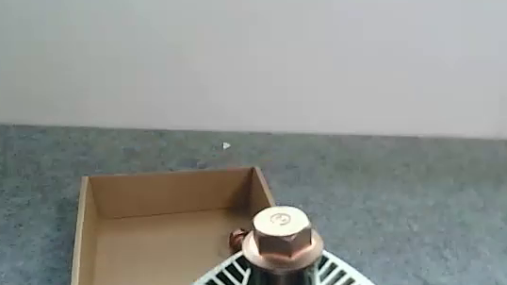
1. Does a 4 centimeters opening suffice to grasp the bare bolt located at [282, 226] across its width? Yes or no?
Yes
